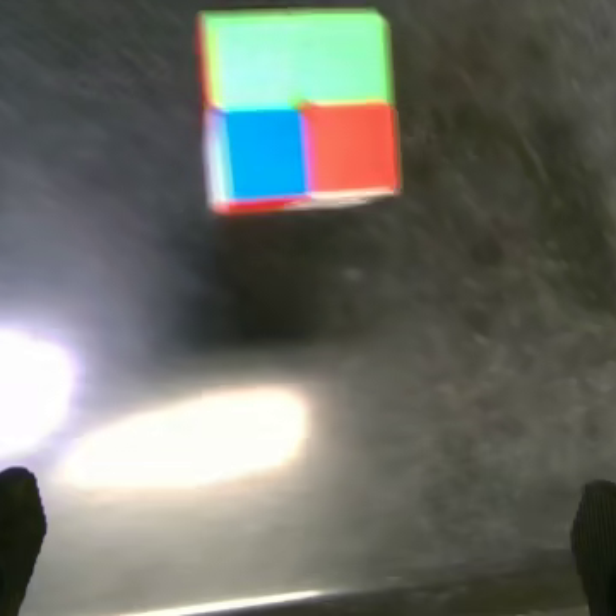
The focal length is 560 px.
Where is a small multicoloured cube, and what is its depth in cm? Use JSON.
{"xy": [302, 142], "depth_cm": 15.5}
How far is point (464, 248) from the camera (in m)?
0.220
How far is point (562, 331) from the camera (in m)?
0.231
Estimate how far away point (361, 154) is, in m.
0.158
